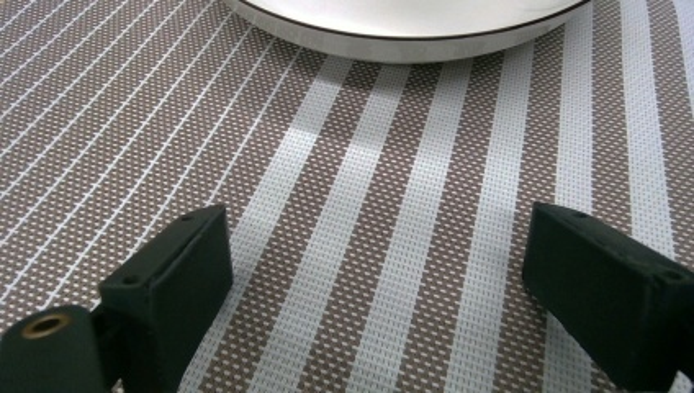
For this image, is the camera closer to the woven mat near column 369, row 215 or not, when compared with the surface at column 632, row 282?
No

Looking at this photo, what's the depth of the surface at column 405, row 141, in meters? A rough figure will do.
0.12 m

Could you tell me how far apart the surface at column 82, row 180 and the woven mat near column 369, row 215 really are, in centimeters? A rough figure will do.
9 cm

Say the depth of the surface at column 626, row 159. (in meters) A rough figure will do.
0.12 m

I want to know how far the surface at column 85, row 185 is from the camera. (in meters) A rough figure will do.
0.11 m

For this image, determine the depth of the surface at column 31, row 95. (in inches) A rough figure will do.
5 in

